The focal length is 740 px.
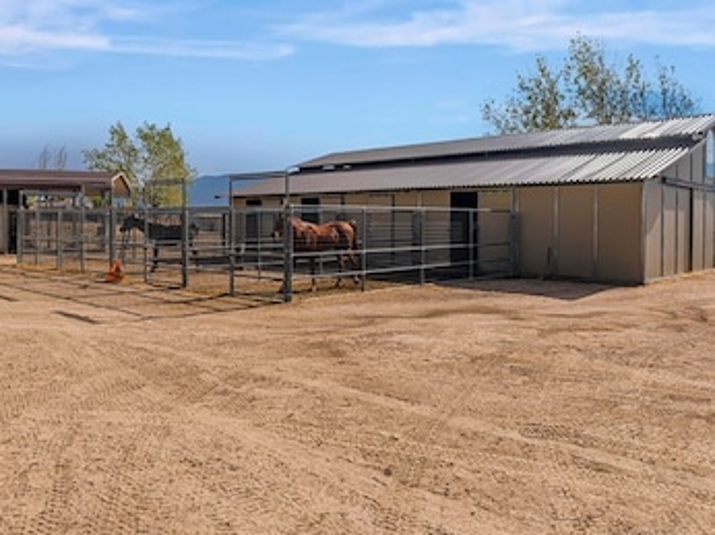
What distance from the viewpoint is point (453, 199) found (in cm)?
2389

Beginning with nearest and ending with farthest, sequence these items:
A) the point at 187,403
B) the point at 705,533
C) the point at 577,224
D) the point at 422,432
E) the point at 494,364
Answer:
1. the point at 705,533
2. the point at 422,432
3. the point at 187,403
4. the point at 494,364
5. the point at 577,224

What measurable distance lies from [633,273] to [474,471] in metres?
14.9

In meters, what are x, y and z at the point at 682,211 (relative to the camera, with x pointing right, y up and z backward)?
(9.79, 1.66, -20.97)

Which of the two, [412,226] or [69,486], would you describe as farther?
[412,226]

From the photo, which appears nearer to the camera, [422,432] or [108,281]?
[422,432]

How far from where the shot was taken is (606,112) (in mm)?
44053

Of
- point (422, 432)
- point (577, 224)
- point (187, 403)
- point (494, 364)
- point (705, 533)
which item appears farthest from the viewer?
point (577, 224)

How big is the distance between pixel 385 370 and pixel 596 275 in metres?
12.4

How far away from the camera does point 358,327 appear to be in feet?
40.1

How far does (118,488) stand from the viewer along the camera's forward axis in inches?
208

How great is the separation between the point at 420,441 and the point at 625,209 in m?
14.6

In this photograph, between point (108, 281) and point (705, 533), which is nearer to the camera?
point (705, 533)

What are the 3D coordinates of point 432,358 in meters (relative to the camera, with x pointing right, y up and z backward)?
(0.99, -1.16, -9.47)

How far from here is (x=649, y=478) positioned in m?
5.04

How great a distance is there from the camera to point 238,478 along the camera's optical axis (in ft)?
17.8

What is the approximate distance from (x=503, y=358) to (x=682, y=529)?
16.9 feet

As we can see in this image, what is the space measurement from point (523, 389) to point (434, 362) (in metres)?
1.67

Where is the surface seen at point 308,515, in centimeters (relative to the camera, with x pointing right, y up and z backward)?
(-28, -153, -471)

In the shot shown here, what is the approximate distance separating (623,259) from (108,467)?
627 inches

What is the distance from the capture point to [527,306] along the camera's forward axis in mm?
14550

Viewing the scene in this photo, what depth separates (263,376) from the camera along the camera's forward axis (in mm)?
8713

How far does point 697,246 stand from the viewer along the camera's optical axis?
22.0 meters
